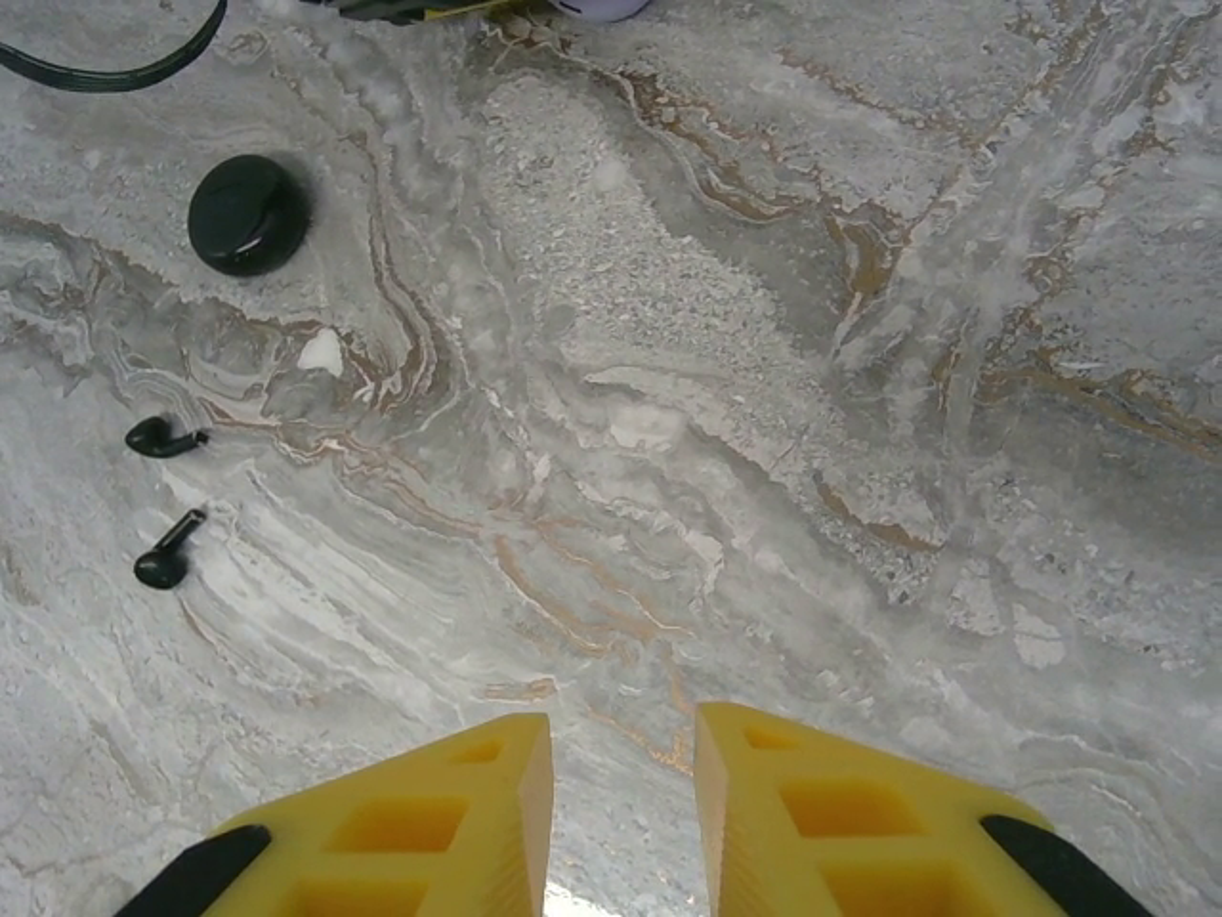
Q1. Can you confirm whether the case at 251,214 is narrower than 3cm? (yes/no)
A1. No.

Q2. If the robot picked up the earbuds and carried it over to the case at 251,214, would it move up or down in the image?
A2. up

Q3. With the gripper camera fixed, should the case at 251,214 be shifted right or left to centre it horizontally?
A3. right

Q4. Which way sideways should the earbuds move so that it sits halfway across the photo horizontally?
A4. right

